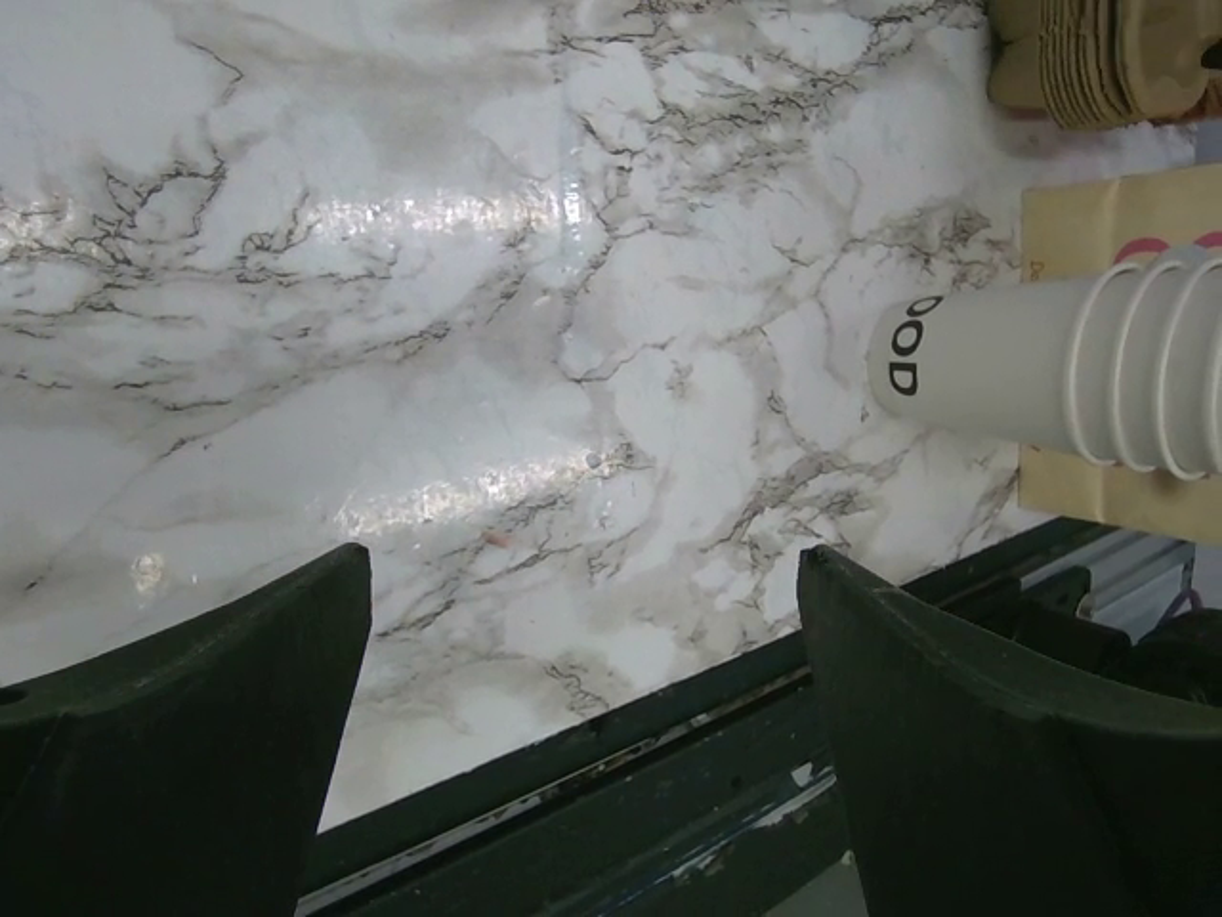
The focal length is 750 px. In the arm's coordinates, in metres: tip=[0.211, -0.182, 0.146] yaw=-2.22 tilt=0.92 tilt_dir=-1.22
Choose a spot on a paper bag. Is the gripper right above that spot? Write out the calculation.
Paper bag: at (1083, 228)
Spot straight below the gripper: (374, 478)
Offset right in the picture ≈ 0.408 m
Offset up in the picture ≈ 0.118 m
Picture right, in the arm's axes = (cos(yaw), sin(yaw)) = (cos(-2.22), sin(-2.22)) = (-0.605, -0.797)
Picture up, in the arm's axes = (-sin(yaw), cos(yaw)) = (0.797, -0.605)
Move = offset right * picture right + offset up * picture up = 0.408 * (-0.605, -0.797) + 0.118 * (0.797, -0.605) = (-0.153, -0.397) m
Goal = tip + move = (0.211, -0.182) + (-0.153, -0.397) = (0.058, -0.579) m
Distance to move = sqrt((-0.153)^2 + (-0.397)^2) = 0.425 m
Lined up (within 0.02 m)? 0.425 >= 0.02, so no
